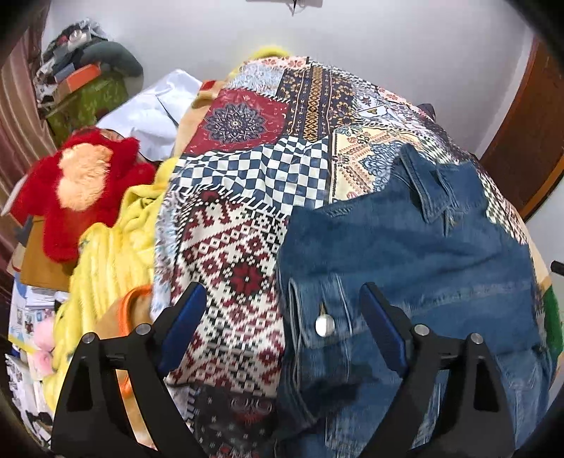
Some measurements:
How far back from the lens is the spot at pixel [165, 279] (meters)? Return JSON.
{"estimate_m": 0.189}
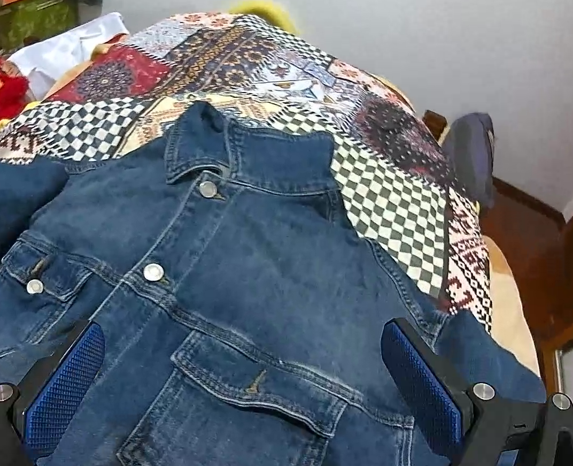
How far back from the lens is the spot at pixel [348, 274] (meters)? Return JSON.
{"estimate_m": 0.311}
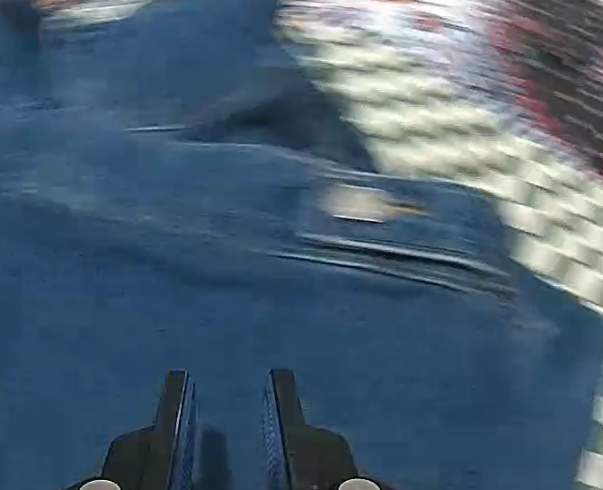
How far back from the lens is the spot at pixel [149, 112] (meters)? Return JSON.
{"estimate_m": 0.226}
